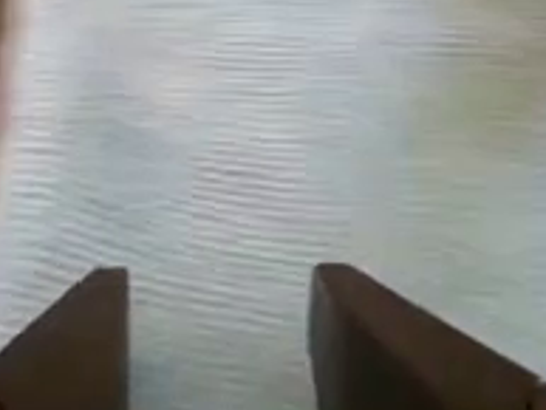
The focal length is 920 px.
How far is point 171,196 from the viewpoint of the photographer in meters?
0.15

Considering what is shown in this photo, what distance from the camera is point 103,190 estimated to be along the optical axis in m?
0.15

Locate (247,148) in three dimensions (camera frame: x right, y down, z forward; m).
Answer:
(-0.005, -0.010, 0.155)

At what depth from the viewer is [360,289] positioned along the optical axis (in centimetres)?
10.0

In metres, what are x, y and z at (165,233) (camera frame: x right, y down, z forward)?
(-0.017, 0.004, 0.144)

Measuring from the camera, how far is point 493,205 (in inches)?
5.75

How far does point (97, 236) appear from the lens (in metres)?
0.14

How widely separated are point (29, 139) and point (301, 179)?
48 millimetres

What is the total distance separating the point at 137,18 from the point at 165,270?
59mm

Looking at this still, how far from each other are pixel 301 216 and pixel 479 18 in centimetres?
5.5

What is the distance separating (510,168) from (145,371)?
0.07 m

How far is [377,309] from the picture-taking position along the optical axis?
0.09 metres

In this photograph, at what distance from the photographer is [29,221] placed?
145 millimetres

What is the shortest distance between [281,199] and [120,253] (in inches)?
1.06

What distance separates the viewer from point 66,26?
0.17 metres

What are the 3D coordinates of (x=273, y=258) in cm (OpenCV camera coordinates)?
(-0.1, 0.8, 14.1)

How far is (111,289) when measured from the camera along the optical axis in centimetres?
9.6
